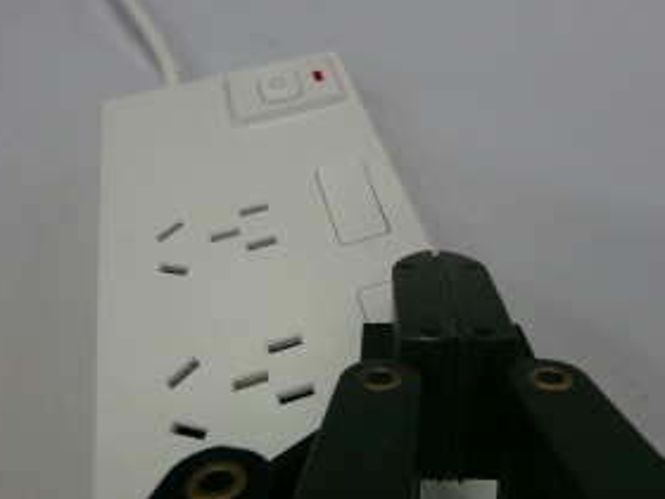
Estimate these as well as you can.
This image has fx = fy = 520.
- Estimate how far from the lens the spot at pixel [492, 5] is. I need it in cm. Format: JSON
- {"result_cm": 24.4}
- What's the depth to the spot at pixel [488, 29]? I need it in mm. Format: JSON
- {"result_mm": 232}
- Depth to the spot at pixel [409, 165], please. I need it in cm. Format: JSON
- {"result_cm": 18.4}
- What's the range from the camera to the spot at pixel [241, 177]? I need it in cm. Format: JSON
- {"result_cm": 15.6}
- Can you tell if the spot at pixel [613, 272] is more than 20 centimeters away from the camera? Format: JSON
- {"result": false}
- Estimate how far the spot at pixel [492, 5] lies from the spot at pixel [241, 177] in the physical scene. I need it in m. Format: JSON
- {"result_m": 0.167}
